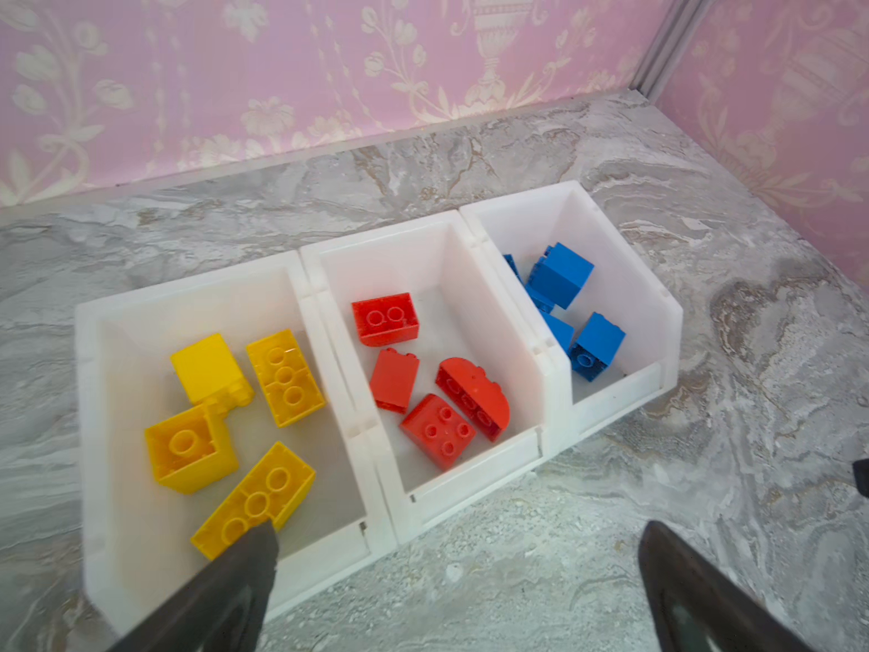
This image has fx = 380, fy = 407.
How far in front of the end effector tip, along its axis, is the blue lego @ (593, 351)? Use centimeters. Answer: 20.0 cm.
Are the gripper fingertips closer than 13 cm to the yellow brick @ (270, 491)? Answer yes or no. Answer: No.
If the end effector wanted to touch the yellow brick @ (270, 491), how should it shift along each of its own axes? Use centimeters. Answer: Left 11.3 cm, down 9.9 cm, forward 10.4 cm.
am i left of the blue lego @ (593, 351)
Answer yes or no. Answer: Yes.
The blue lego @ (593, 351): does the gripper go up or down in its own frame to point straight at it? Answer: Down.
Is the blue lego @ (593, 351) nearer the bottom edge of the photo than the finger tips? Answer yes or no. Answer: No.
